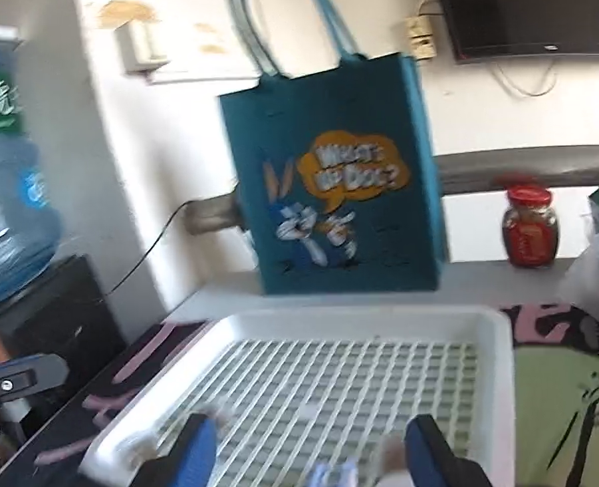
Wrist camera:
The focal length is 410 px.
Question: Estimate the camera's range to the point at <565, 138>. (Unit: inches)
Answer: The camera is 51.0 in from the point at <565, 138>.

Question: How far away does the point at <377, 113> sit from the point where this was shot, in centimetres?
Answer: 46.2 cm from the camera.

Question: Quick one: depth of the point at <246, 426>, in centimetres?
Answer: About 30.6 cm.

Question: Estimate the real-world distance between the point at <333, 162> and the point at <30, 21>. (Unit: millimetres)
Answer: The distance is about 597 mm.

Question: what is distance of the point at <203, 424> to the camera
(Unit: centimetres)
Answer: Estimated at 10.8 cm.

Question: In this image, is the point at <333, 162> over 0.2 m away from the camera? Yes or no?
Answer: yes

